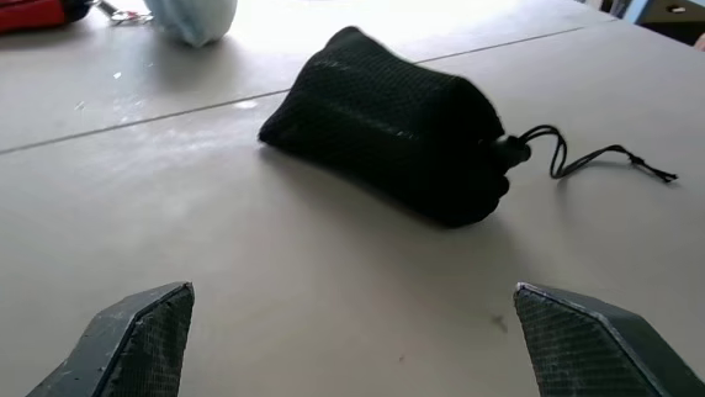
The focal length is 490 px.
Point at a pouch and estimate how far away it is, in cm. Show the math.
Pixel: (392, 127)
Edge pixels: (438, 222), (490, 103)
Size in pixels = sqrt((490 - 438)**2 + (222 - 103)**2) = 130 px
True size ~ 6.1 cm
Distance from the camera = focal length * true size / size in pixels = 490 * 6.1 / 130 = 23.0 cm
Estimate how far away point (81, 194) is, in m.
0.22
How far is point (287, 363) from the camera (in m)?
0.17
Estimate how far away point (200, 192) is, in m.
0.23
